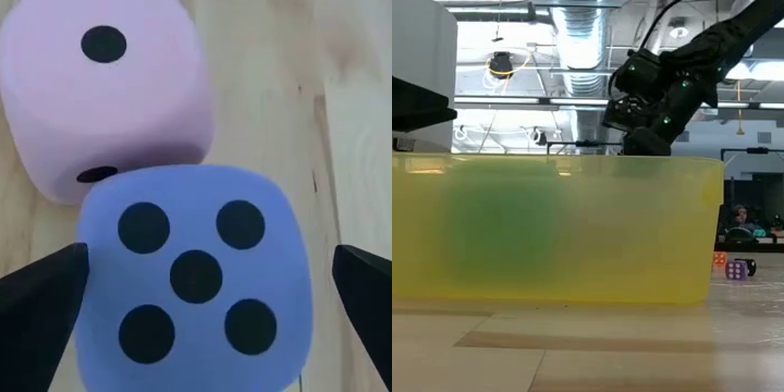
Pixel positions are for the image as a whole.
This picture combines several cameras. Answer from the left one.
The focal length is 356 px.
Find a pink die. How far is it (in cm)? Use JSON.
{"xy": [102, 93], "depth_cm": 12.8}
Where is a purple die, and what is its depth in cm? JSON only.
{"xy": [192, 276], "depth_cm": 11.3}
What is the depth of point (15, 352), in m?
0.069
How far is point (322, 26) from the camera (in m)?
0.249
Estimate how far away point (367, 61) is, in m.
0.245
